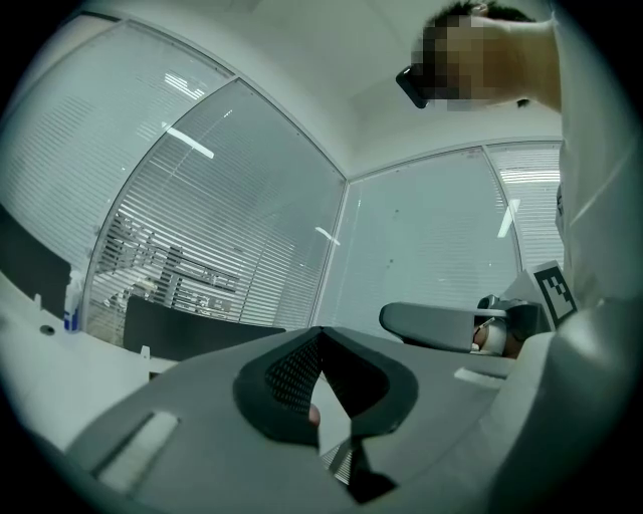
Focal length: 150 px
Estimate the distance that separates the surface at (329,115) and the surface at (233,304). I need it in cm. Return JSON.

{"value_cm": 172.6}

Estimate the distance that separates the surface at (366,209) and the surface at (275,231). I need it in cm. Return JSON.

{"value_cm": 69.3}

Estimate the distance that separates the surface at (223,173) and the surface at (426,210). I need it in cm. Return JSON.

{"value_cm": 114.1}

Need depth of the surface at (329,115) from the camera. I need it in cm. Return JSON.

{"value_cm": 114.7}

